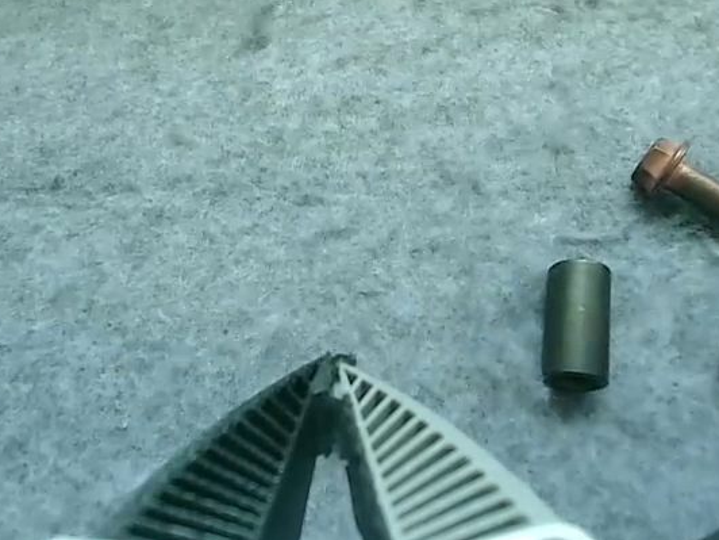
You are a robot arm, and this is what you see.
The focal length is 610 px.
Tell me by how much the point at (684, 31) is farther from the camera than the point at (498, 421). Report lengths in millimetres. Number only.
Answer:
55
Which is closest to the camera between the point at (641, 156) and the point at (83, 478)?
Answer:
point at (83, 478)
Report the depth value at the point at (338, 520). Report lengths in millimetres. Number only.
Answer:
165
